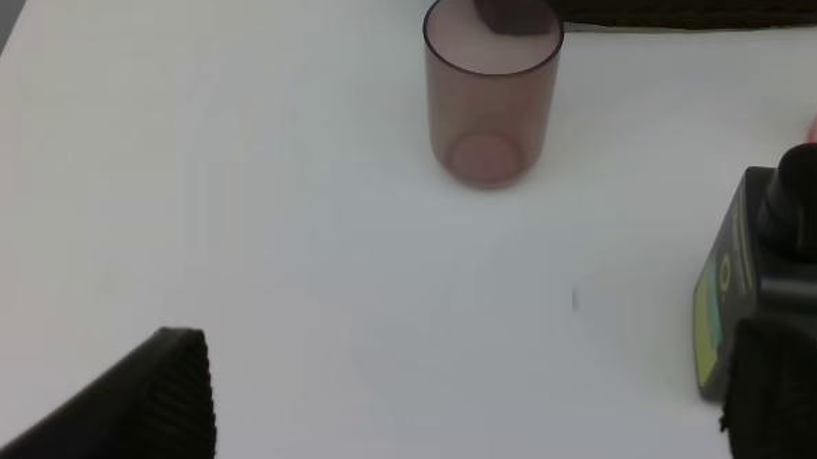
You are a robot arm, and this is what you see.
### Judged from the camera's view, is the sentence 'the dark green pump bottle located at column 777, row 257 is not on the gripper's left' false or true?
true

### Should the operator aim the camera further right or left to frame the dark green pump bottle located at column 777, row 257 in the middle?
right

